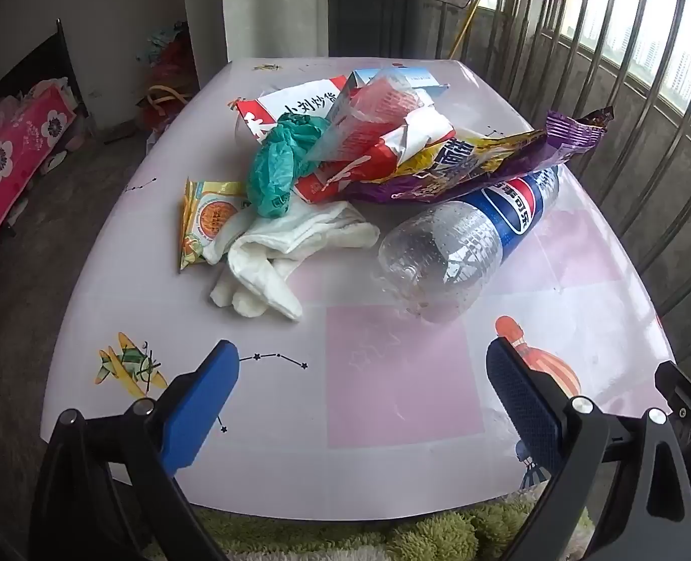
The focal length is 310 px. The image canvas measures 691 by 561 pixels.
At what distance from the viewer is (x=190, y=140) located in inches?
12.74

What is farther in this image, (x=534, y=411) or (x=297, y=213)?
(x=297, y=213)

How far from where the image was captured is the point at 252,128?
0.232 metres

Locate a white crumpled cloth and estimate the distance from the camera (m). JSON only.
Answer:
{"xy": [281, 250], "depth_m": 0.198}

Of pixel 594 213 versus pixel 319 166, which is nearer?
pixel 319 166

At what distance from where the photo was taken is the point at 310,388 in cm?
16.9

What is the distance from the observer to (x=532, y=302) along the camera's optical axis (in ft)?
0.651

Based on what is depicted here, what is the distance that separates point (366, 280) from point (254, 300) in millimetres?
77

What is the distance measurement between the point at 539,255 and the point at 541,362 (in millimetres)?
98

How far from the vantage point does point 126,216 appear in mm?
248

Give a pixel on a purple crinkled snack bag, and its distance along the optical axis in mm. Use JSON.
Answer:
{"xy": [473, 164], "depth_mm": 196}

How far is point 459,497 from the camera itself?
0.128 meters

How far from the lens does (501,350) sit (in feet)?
0.303

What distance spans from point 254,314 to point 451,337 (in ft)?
0.417

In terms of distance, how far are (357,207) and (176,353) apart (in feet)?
0.594

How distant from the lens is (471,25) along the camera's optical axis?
44.60 inches

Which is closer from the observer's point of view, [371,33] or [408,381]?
[408,381]

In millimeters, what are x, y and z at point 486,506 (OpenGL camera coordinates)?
(75, -128, -123)

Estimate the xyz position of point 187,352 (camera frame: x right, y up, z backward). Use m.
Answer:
(-0.103, -0.048, -0.178)
